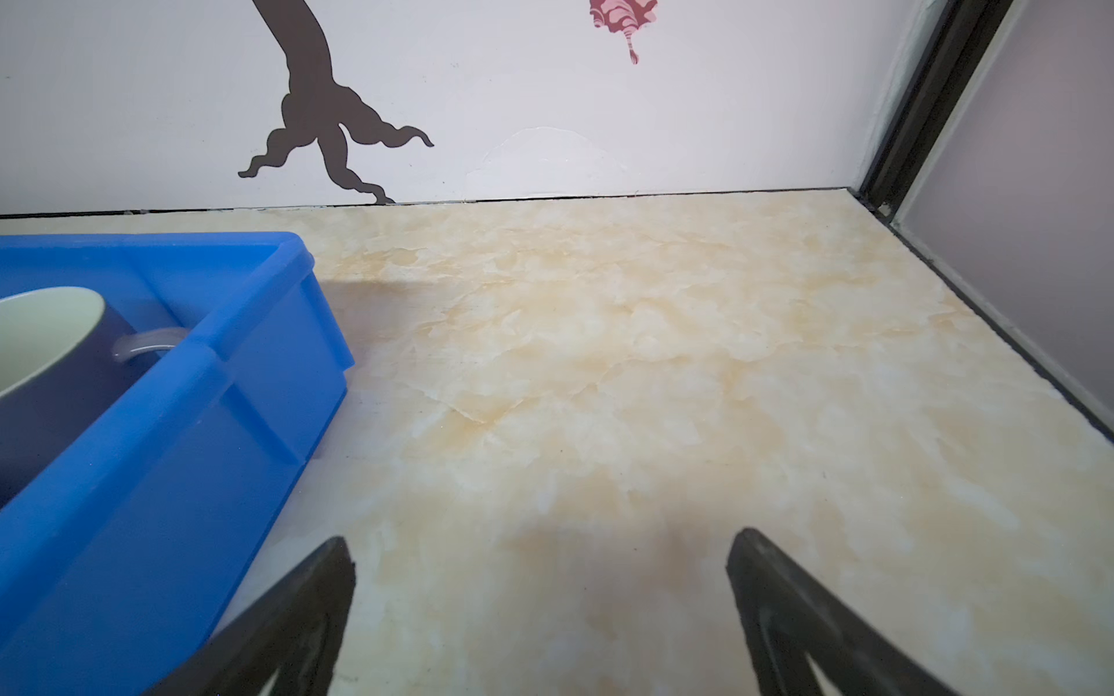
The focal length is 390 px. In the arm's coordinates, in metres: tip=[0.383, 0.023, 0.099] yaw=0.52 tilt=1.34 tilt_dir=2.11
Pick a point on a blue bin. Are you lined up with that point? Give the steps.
Blue bin: pixel (133, 532)
Spot straight below the gripper: (555, 655)
Offset right in the picture ~ -0.131 m
Offset up in the picture ~ 0.019 m
Picture right, in the arm's axes = (cos(yaw), sin(yaw)) = (cos(0.52), sin(0.52)) = (0.868, 0.497)
Picture up, in the arm's axes = (-sin(yaw), cos(yaw)) = (-0.497, 0.868)
Move = offset right * picture right + offset up * picture up = -0.131 * (0.868, 0.497) + 0.019 * (-0.497, 0.868) = (-0.123, -0.049) m
Target = tip + move = (0.383, 0.023) + (-0.123, -0.049) = (0.260, -0.026) m
Length of the move = sqrt((-0.123)**2 + (-0.049)**2) = 0.132 m
Lined up (within 0.02 m)? 0.132 >= 0.02, so no
